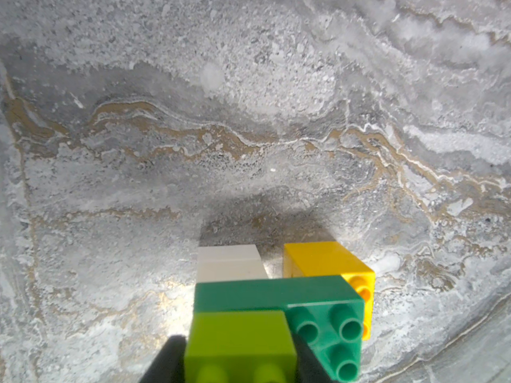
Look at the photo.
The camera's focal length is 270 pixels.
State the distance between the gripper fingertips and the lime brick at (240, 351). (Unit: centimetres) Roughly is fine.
3
